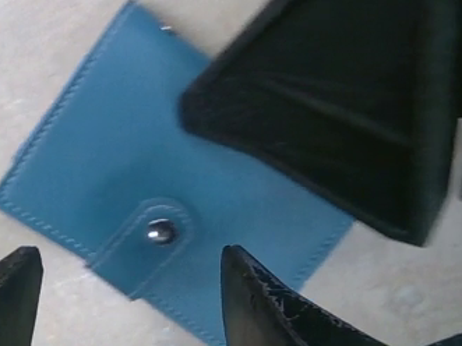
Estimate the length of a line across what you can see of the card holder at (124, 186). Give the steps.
Actual size ≈ 10.6 cm
Edges: (57, 97), (308, 278)
Size in pixels = √((308 − 57)² + (278 − 97)²) = 309 px
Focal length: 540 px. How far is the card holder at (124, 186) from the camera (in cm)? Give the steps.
Distance from the camera = focal length × actual size / size in pixels = 540 × 10.6 / 309 = 18.5 cm
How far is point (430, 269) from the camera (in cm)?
20.5
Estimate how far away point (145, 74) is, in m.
0.172
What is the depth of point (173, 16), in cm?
18.3
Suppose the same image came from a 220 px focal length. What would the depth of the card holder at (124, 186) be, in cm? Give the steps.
Distance from the camera = focal length × actual size / size in pixels = 220 × 10.6 / 309 = 7.5 cm
